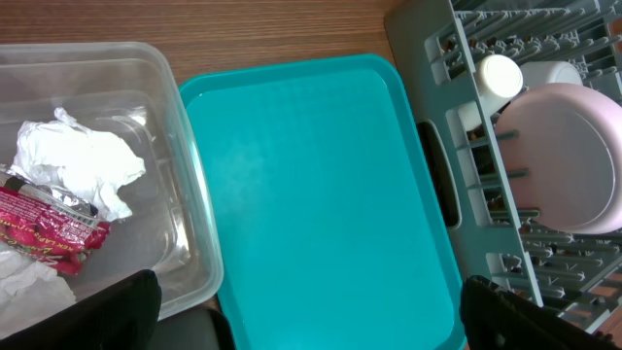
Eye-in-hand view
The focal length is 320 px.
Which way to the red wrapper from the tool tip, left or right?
Left
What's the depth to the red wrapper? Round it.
23 centimeters
